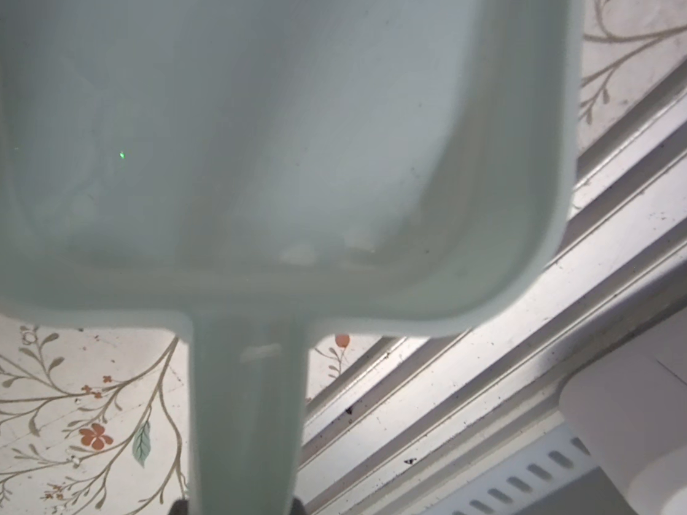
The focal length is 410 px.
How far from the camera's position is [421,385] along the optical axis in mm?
187

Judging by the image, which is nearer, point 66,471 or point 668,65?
point 668,65

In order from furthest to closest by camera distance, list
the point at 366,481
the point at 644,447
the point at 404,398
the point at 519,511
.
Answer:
the point at 519,511
the point at 366,481
the point at 404,398
the point at 644,447

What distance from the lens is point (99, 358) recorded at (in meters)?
0.148

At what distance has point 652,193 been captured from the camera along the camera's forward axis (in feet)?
0.541

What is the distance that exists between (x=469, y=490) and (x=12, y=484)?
0.761 feet

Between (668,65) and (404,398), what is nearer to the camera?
(668,65)

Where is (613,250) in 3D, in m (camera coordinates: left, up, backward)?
(-0.089, 0.001, -0.173)

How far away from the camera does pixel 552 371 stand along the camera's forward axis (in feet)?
0.642

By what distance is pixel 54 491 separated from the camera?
176mm

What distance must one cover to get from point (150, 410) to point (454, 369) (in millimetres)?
131

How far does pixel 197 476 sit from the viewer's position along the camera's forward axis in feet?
0.219

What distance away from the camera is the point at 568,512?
9.64 inches

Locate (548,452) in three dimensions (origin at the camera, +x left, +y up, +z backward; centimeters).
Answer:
(-9.1, -8.6, -21.9)

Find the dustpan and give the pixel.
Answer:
(229,112)

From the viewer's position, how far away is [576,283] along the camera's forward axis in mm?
177

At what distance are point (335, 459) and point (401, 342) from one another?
70 millimetres

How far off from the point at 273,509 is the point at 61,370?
126 millimetres
